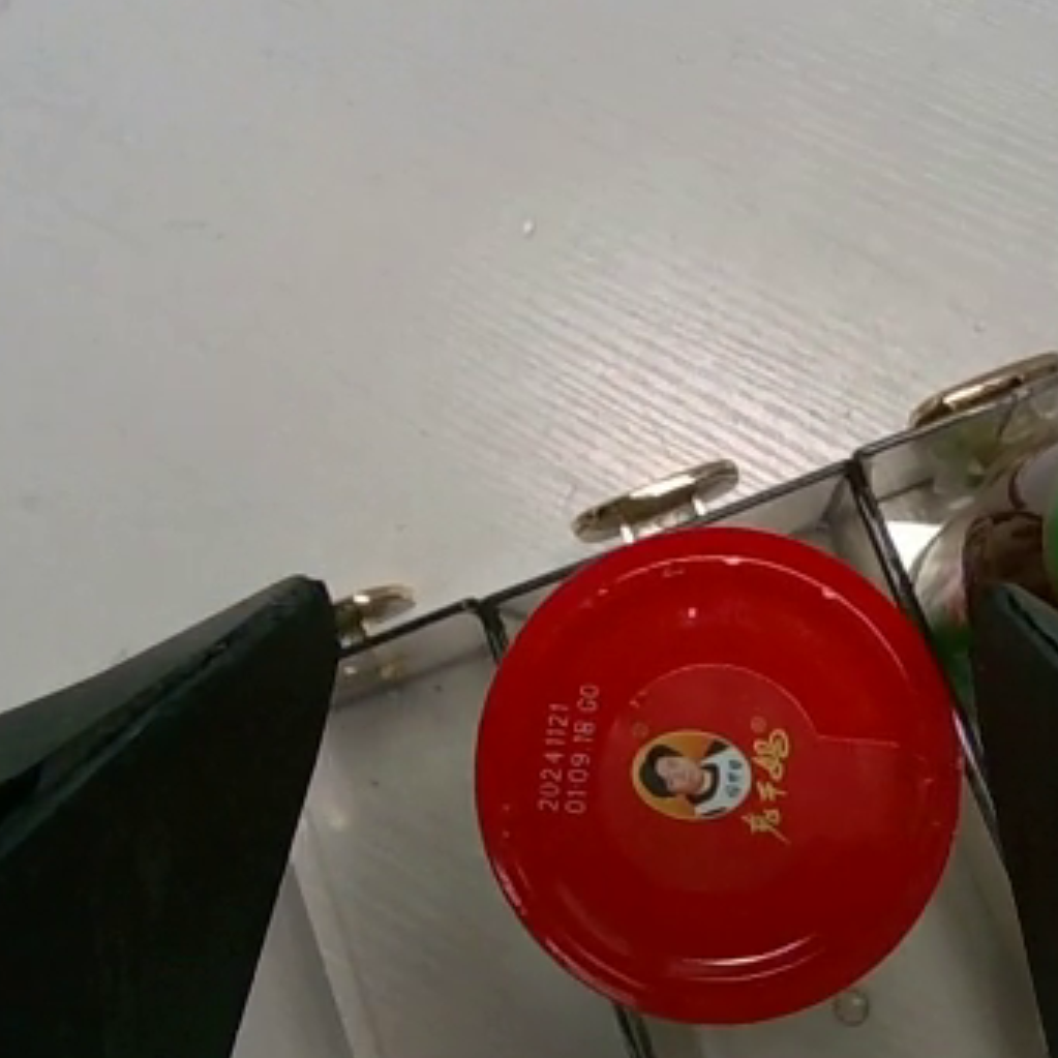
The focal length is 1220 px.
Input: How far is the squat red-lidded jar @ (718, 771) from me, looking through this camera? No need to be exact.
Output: 6 in
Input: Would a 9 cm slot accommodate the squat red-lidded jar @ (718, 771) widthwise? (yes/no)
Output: yes
